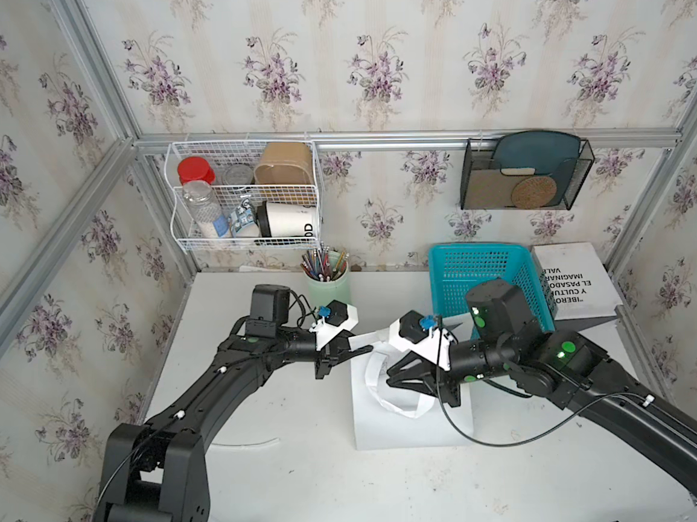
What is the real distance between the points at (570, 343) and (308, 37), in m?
0.74
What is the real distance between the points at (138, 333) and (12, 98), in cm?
50.4
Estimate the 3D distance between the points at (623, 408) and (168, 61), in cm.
98.1
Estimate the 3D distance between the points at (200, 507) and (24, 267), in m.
0.51
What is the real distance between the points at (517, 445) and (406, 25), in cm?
77.6
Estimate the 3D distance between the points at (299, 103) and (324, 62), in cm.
10.4
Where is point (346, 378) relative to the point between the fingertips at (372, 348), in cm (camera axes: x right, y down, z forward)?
-4.8, 5.6, 0.6
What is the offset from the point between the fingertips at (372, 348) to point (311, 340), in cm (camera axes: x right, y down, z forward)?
-10.0, -1.7, -6.1
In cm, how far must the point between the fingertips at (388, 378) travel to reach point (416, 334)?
13.1
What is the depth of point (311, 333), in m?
0.73
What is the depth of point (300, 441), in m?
0.91
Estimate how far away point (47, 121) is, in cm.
75.3
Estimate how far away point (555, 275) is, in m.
1.10
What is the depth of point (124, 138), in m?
0.93
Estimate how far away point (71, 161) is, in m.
0.81
